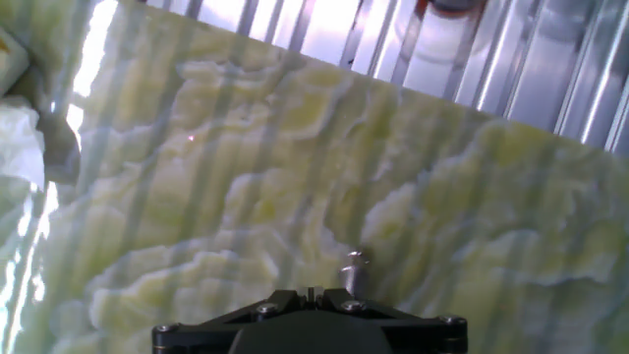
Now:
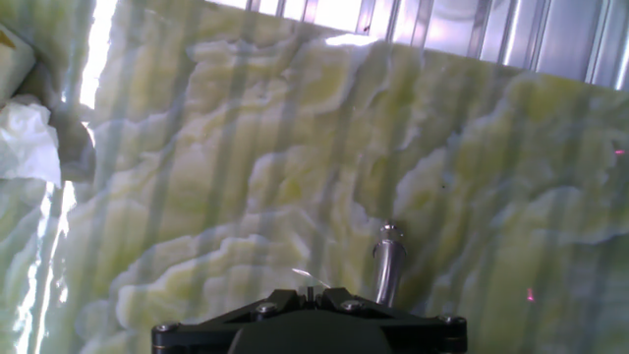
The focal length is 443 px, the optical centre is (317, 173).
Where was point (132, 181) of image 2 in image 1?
[113, 188]
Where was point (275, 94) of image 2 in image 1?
[258, 118]
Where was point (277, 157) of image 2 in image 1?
[254, 178]
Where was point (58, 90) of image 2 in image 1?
[49, 93]
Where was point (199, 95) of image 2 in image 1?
[184, 112]
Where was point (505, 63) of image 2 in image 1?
[479, 108]
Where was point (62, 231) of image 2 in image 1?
[42, 231]
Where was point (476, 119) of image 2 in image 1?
[446, 158]
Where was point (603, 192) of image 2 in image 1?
[561, 238]
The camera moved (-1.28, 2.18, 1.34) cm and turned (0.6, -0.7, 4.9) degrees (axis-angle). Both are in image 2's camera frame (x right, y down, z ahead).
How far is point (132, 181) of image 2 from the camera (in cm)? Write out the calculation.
Same point in image 1: (113, 188)
Lens distortion: small
Without the rotation = (113, 188) rotated by (-0.6, 0.7, -4.9) degrees = (122, 210)
Shift in y = 210 - 181 = 29 px
Pixels from centre = 210 - 173 = 37 px
Depth = (focal length * move down - pixels from centre * move ahead) / shift = (443 * 2.18 - 37 * 1.34) / 29 = (965.74 - 49.58) / 29 = 916.16 / 29 = 31.6 cm
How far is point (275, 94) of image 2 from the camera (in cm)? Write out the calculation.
Same point in image 1: (258, 118)
Lens distortion: small
Without the rotation = (258, 118) rotated by (-0.6, 0.7, -4.9) degrees = (259, 128)
Shift in y = 128 - 94 = 34 px
Pixels from centre = 128 - 173 = -45 px
Depth = (focal length * move down - pixels from centre * move ahead) / shift = (443 * 2.18 - (-45) * 1.34) / 34 = (965.74 - (-60.3)) / 34 = 1026.04 / 34 = 30.2 cm
